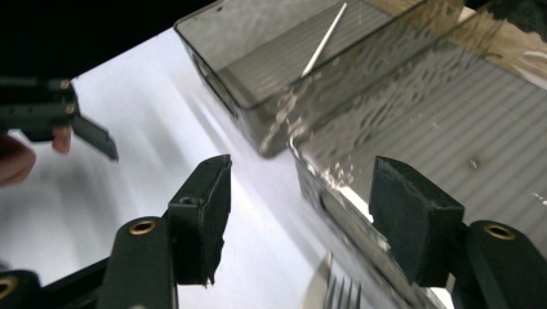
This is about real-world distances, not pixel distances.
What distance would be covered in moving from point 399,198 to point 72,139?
0.373 metres

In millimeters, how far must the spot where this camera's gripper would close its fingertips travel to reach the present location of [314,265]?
131

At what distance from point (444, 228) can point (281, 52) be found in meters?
0.316

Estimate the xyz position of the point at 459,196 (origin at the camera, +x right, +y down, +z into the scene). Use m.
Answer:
(0.148, 0.033, 0.221)

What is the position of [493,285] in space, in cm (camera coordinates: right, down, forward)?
(4.1, 2.4, 5.2)

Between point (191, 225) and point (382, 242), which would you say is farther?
point (382, 242)

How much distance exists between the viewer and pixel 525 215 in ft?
0.676

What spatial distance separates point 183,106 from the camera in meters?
0.332

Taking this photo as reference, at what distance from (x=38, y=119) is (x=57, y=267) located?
140mm

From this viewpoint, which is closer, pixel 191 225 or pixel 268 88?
pixel 191 225

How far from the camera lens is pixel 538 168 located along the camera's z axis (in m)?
0.222

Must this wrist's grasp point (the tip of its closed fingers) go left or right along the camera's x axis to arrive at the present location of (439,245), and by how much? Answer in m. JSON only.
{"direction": "right", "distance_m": 0.035}

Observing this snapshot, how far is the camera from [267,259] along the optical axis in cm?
22.3

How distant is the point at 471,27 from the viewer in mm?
231

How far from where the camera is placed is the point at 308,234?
0.227 meters

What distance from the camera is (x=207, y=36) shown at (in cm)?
31.4

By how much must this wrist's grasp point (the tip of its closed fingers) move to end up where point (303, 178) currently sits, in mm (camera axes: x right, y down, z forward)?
(13, 11, 88)

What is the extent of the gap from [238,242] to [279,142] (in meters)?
0.095

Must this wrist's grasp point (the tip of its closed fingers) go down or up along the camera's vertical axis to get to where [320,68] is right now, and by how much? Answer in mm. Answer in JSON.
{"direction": "up", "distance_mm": 73}

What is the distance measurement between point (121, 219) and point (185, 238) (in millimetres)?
240

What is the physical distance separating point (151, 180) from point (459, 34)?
30.8 centimetres

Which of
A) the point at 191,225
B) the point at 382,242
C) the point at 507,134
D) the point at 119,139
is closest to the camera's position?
the point at 191,225

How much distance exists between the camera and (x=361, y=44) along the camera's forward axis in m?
0.226

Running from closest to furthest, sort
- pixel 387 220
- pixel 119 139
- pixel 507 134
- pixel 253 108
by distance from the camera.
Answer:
pixel 387 220, pixel 253 108, pixel 507 134, pixel 119 139

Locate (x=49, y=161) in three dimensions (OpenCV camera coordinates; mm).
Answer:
(-258, 8, 322)

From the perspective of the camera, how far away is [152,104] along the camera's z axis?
0.342m

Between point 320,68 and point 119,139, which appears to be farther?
point 119,139
